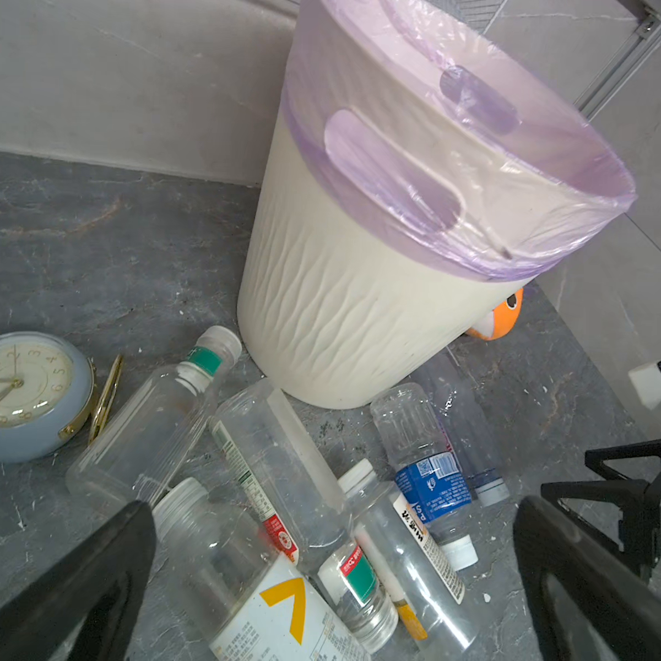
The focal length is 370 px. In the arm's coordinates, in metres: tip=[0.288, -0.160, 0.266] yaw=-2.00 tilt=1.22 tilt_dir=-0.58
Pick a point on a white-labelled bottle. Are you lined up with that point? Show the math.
White-labelled bottle: pixel (261, 616)
Spot straight below the gripper: (207, 614)
Offset right in the image ≈ 0.029 m
Offset up in the image ≈ -0.002 m
Image right, in the arm's axes = (cos(yaw), sin(yaw)) = (cos(-2.00), sin(-2.00)) = (-0.416, -0.909)
Image up, in the arm's axes = (-sin(yaw), cos(yaw)) = (0.909, -0.416)
Move = offset right * image right + offset up * image up = 0.029 * (-0.416, -0.909) + (-0.002) * (0.909, -0.416) = (-0.014, -0.026) m
New position = tip + move = (0.288, -0.160) + (-0.014, -0.026) = (0.274, -0.186) m
Distance to move = sqrt((-0.014)^2 + (-0.026)^2) = 0.030 m
Lined up (within 0.02 m)? 0.030 >= 0.02, so no
